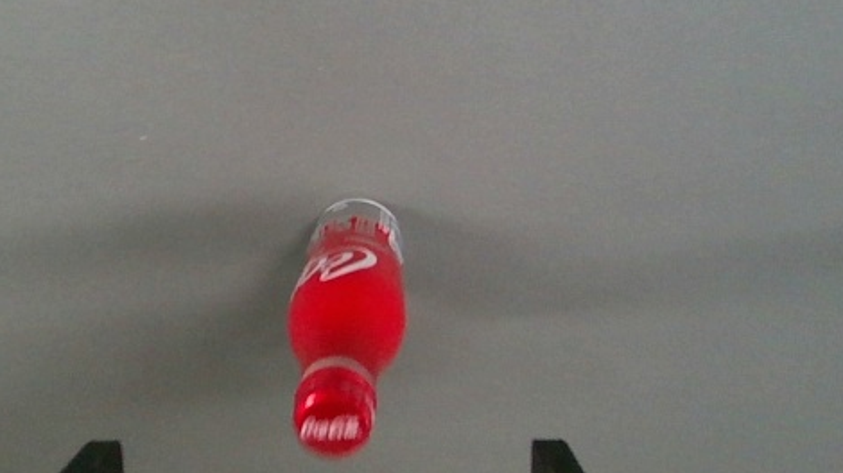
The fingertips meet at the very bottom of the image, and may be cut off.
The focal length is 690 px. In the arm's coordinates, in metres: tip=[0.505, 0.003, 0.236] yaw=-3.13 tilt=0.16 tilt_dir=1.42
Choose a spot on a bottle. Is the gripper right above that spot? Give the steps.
Bottle: pixel (350, 332)
Where the gripper would land: (349, 245)
Error right in the picture ~ 0.003 m
Error up in the picture ~ -0.018 m
Picture right, in the arm's axes = (cos(yaw), sin(yaw)) = (cos(-3.13), sin(-3.13)) = (-1.000, -0.012)
Picture up, in the arm's axes = (-sin(yaw), cos(yaw)) = (0.012, -1.000)
Move = error right * picture right + error up * picture up = 0.003 * (-1.000, -0.012) + (-0.018) * (0.012, -1.000) = (-0.003, 0.018) m
Goal = tip + move = (0.505, 0.003) + (-0.003, 0.018) = (0.502, 0.021) m
Distance to move = sqrt((-0.003)**2 + 0.018**2) = 0.018 m
Lined up (within 0.02 m)? 0.018 < 0.02, so yes
